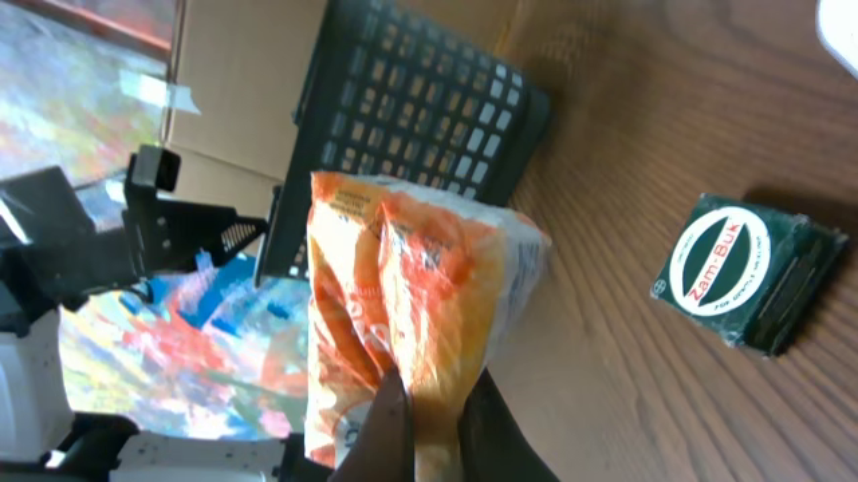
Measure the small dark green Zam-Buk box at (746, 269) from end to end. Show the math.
Physical size ≈ 6.0 cm
Endpoints: (714, 330), (777, 212)
Size in the image = √((777 − 714)² + (330 − 212)²) = 134 px
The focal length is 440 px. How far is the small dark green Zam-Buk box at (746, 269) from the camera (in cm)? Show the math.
Distance = focal length × physical size ÷ size in the image = 440 × 6.0 ÷ 134 = 19.7 cm
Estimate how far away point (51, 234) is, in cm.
41.0
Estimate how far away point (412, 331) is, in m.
0.082
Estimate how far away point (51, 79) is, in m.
0.861
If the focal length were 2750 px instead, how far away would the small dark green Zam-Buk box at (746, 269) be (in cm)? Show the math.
Distance = focal length × physical size ÷ size in the image = 2750 × 6.0 ÷ 134 = 123.1 cm
